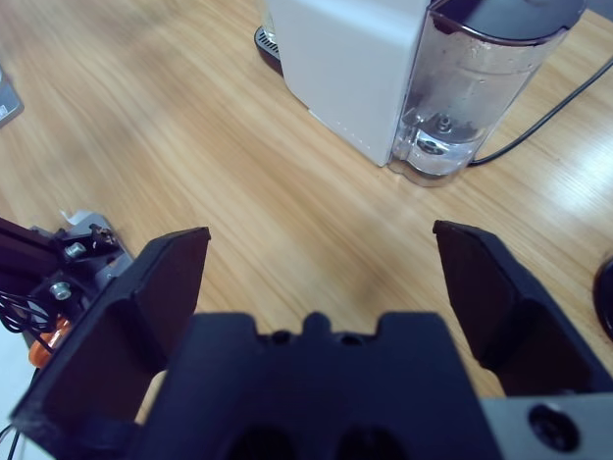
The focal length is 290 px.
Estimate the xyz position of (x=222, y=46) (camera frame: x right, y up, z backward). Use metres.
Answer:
(-0.123, 0.268, -0.442)

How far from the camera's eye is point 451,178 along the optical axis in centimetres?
31.0

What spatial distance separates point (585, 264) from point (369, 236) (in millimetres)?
209

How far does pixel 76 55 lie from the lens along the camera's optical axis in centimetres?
47.1

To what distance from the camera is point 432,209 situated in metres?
0.308

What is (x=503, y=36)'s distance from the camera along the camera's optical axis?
0.165 m

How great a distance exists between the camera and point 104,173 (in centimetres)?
37.1

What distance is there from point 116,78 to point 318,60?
12.83 inches

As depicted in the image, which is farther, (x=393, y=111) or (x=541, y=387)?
(x=393, y=111)

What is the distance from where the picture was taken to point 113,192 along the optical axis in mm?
357

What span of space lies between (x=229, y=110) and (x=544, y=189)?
38.1 centimetres

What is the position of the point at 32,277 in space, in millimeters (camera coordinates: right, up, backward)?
(-241, -42, -257)

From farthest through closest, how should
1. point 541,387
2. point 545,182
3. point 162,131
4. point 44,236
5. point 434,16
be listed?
point 162,131
point 545,182
point 44,236
point 434,16
point 541,387

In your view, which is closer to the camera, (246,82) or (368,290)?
(368,290)

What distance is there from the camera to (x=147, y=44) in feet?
1.512

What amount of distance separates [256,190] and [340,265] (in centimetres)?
13.1

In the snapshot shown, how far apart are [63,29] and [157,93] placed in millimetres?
276

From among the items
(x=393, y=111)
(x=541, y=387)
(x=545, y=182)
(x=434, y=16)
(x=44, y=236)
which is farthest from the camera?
(x=545, y=182)

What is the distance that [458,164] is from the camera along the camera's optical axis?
0.929 feet

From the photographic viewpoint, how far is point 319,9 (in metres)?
0.246

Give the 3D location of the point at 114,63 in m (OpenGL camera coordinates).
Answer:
(-0.288, 0.250, -0.452)

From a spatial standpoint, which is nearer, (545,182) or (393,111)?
(393,111)

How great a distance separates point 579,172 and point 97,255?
0.513 m
